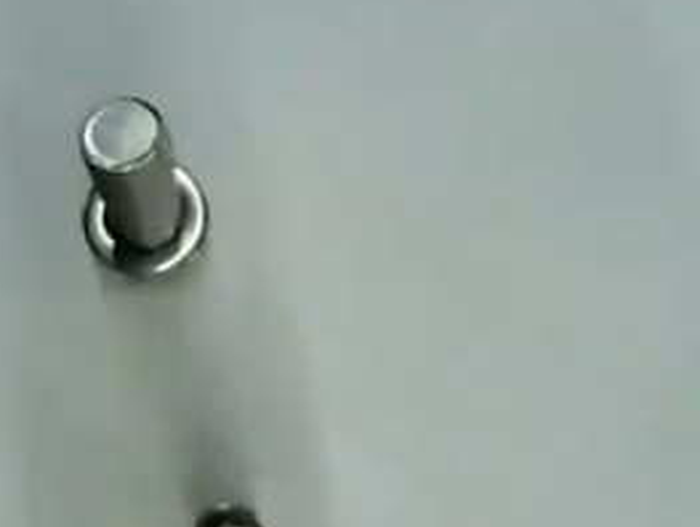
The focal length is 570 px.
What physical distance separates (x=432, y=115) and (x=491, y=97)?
0.030 meters

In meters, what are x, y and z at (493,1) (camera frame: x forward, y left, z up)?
(0.233, -0.071, 0.118)

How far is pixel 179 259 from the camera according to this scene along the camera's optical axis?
15.1 centimetres

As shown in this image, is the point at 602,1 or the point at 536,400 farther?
the point at 602,1

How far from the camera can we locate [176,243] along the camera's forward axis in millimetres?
150

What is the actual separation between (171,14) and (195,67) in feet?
0.091

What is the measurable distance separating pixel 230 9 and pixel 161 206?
11.0 cm

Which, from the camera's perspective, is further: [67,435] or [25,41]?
[25,41]

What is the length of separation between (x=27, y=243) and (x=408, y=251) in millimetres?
123

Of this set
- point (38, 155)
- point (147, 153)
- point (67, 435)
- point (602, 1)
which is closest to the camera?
point (147, 153)

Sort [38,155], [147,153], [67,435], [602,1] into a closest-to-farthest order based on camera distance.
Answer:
[147,153] → [67,435] → [38,155] → [602,1]

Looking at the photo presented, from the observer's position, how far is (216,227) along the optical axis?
172mm

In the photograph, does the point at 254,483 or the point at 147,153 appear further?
the point at 254,483

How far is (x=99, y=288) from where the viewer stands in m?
0.158

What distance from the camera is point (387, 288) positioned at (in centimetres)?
18.0

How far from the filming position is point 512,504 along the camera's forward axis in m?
0.172

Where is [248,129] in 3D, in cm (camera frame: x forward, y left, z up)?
(18.5, 3.3, 4.6)

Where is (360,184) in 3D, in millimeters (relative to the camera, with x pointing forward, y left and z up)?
(188, -4, 26)

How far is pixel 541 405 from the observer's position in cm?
18.3

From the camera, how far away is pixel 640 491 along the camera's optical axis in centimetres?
18.6

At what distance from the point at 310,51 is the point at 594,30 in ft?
0.496

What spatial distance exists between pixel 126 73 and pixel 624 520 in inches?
9.63

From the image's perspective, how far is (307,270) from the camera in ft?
0.575
